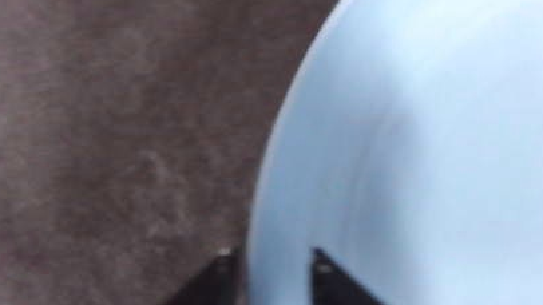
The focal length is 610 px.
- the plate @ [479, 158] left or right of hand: Right.
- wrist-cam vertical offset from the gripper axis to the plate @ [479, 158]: Up: 0.013 m.
